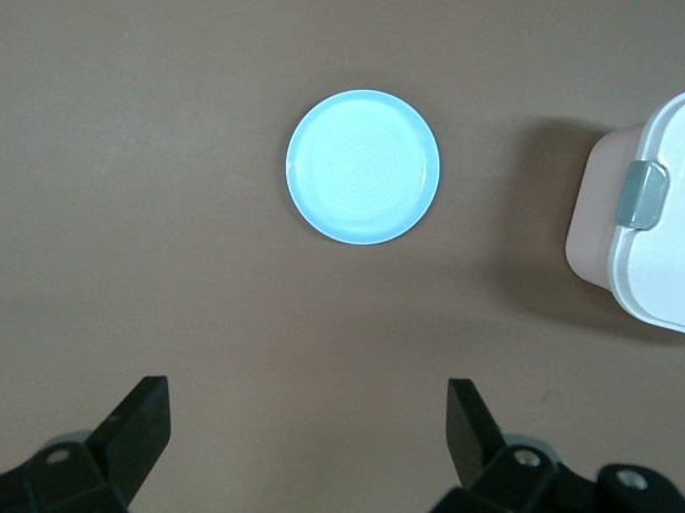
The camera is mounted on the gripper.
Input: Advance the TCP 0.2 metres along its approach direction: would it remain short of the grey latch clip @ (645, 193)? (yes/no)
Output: Yes
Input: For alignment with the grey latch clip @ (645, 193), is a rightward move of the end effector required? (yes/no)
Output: Yes
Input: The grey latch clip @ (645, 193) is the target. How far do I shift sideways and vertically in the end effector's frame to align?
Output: 0.305 metres to the right, 0.068 metres up
